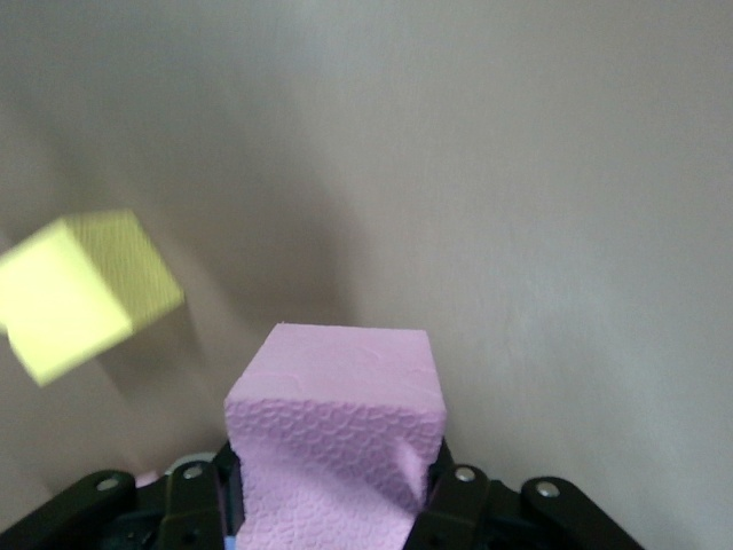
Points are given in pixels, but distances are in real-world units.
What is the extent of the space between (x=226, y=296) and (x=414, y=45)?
0.589 ft

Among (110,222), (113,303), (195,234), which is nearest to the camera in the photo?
(113,303)

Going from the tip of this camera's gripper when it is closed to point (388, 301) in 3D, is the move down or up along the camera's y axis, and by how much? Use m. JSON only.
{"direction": "up", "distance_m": 0.049}

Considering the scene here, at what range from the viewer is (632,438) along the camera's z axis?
0.935 ft

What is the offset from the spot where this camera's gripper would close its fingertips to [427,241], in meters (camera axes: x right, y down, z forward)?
(0.044, -0.085, 0.097)

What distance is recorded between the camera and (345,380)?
0.131 m

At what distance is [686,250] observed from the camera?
0.847 feet

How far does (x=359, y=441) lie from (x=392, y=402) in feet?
0.046

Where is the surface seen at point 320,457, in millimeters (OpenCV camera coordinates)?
(-14, 49, 121)

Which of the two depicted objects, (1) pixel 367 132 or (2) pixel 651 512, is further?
(2) pixel 651 512

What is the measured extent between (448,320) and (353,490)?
0.160m

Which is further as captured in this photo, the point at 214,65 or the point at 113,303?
the point at 214,65

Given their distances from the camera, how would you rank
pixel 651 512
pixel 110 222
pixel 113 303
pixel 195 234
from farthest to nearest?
pixel 651 512
pixel 195 234
pixel 110 222
pixel 113 303

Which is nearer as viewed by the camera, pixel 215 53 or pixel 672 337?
pixel 215 53

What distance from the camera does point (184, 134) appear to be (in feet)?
0.825

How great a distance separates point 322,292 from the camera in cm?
26.9

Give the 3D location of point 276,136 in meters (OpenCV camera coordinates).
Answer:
(-0.053, -0.081, 0.250)

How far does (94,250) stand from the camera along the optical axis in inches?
8.46

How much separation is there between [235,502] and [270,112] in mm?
199

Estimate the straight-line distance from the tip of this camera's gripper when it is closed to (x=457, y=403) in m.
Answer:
0.137

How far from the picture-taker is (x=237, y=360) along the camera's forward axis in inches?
11.02

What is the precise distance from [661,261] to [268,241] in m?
0.233

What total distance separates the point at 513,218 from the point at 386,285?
0.275 feet

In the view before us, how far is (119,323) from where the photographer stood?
0.214m

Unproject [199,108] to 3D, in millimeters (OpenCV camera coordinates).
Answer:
(-96, -96, 248)

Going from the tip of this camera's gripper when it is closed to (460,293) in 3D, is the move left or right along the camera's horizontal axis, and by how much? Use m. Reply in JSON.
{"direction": "right", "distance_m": 0.065}

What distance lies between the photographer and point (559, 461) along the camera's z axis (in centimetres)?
29.0
